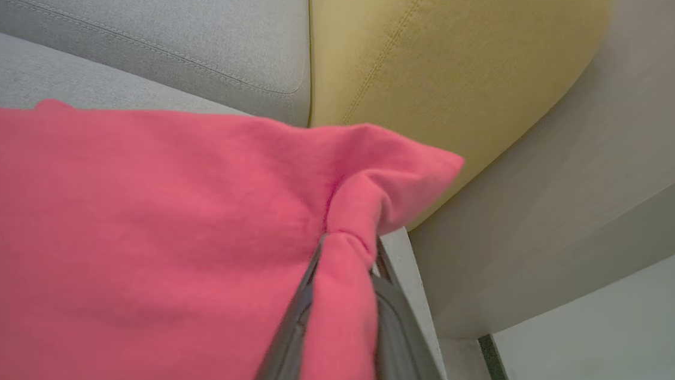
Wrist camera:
Depth estimate for the spot at pixel (510, 230), please. Answer in centimeters. Just the number.
46.6
Depth estimate for the spot at pixel (668, 196), please. Answer in centimeters. Just the number.
31.7
Depth estimate for the spot at pixel (527, 102), please. Answer in centimeters. Just the number.
41.6
Depth estimate for the spot at pixel (662, 129), please. Answer in centimeters. Just the number.
32.5
Depth estimate for the spot at pixel (647, 104), please. Answer in centimeters. Just the number.
34.7
